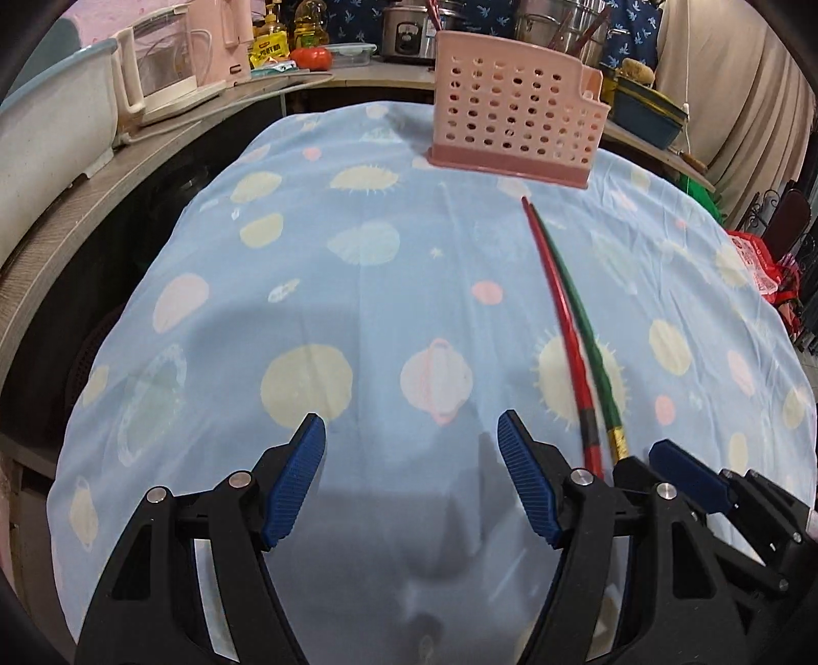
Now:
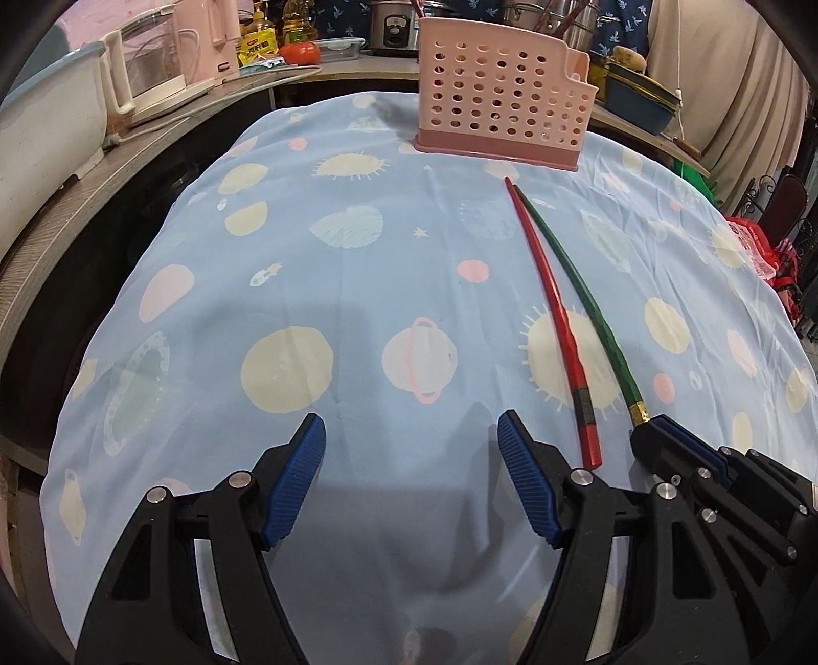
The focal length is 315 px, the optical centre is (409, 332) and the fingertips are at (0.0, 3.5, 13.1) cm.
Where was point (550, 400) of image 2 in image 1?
[559, 420]
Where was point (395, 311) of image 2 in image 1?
[411, 332]
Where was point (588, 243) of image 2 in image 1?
[596, 264]
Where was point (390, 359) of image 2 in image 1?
[408, 380]
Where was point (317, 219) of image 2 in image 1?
[333, 234]
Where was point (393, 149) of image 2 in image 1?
[407, 162]
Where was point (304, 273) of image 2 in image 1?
[321, 290]
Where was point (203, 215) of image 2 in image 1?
[216, 224]
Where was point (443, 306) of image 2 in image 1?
[458, 327]
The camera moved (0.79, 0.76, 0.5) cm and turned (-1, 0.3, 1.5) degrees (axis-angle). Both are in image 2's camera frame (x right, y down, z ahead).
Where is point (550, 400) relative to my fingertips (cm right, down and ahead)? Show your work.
Match in image 1: (559, 420)
Lens distortion: too large to triangulate
Depth by eye: about 13.5 cm
Right of the camera: about 6.6 cm
Down from the camera: about 3.2 cm
Offset = (right, down, depth) - fingertips = (6.6, 3.2, 13.5) - (0.0, 3.5, 13.1) = (6.6, -0.3, 0.4) cm
Between the fingers? no
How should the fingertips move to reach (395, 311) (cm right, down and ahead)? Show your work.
Match in image 1: (411, 332)
Lens distortion: small
Corrected for the turn = (411, 332) rotated by (1, -0.3, -1.5) degrees = (409, 326)
Parallax in y = 326 - 311 = 15 px
Pixels from centre = 326 - 332 = -6 px
Depth = (focal length * move down - pixels from centre * move ahead) / parallax = (315 * 0.76 - (-6) * 0.5) / 15 = (239.4 - (-3)) / 15 = 242.4 / 15 = 16.2 cm
Right of the camera = (x - centre x) * depth / focal length = (395 - 409) * 16.2 / 315 = -0.7 cm
Down from the camera = (y - centre y) * depth / focal length = (311 - 332) * 16.2 / 315 = -1.1 cm
Offset = (right, down, depth) - fingertips = (-0.7, -1.1, 16.2) - (0.0, 3.5, 13.1) = (-0.7, -4.6, 3.1) cm
Between the fingers? no
